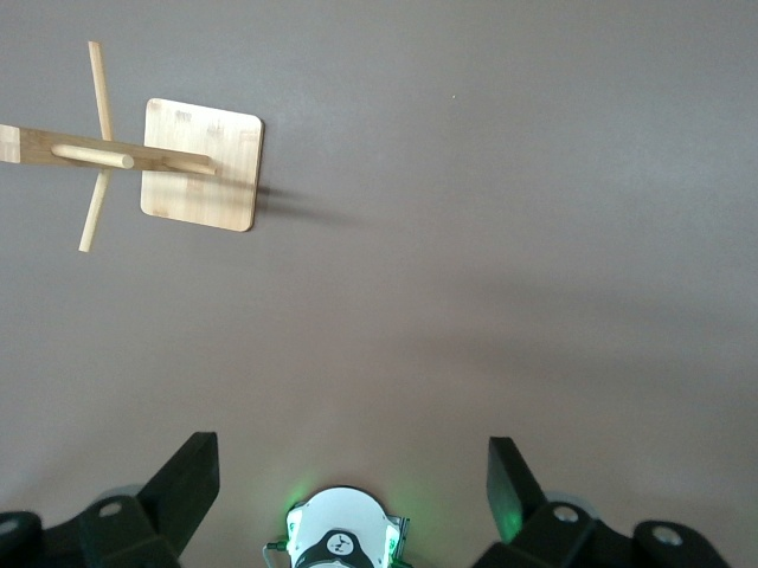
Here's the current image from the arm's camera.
Question: What is the projected distance from the fingertips to the wooden peg rack near (142, 160) along the approach direction?
A: 50.4 cm
B: 81.3 cm
C: 31.3 cm
Answer: C

Question: Is the target, the wooden peg rack near (142, 160), left or right of where the fingers are?
A: left
B: right
Answer: A

Question: From the gripper's perspective, how far above or below its aim is the wooden peg rack near (142, 160)?
A: up 16.6 cm
B: down 16.6 cm
Answer: A

